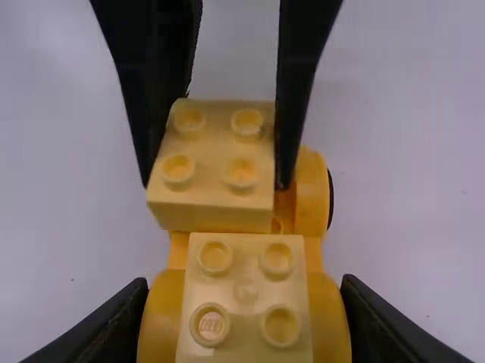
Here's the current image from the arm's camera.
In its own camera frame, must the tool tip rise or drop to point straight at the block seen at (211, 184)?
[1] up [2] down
1
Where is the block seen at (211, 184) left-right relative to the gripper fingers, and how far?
0.9 centimetres left
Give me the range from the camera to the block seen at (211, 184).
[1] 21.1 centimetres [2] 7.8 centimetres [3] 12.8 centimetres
2
